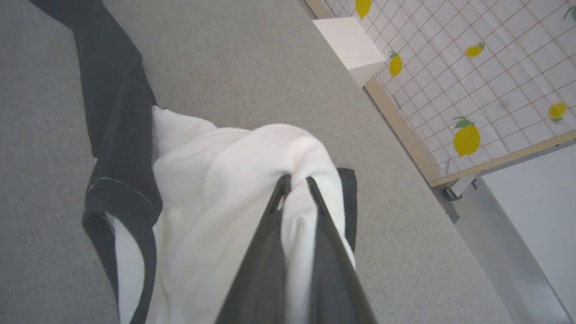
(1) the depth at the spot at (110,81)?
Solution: 0.223 m
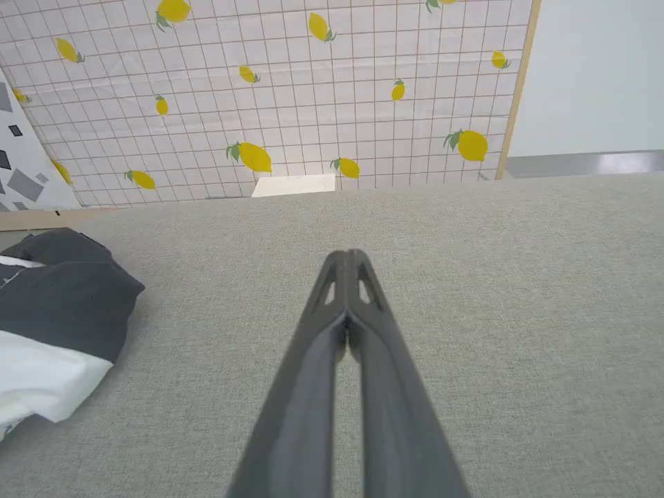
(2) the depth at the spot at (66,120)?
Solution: 0.882 m
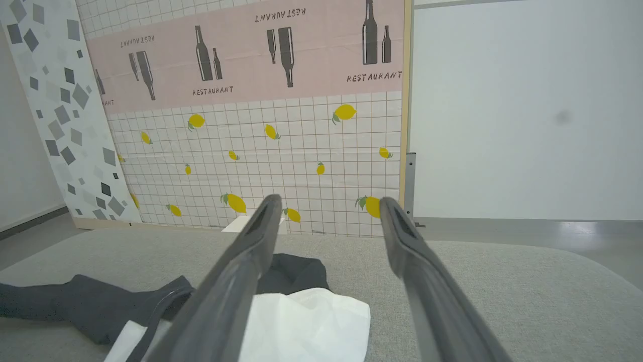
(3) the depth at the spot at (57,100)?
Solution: 1.133 m
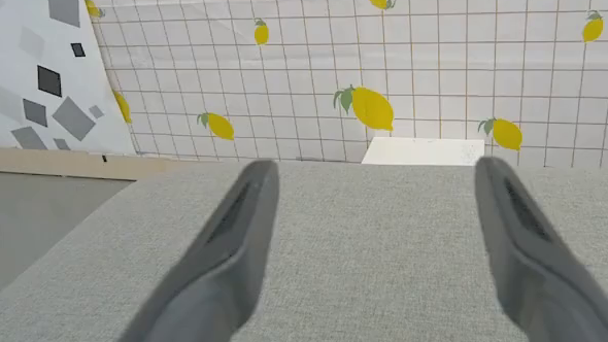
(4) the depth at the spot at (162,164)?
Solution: 1.251 m
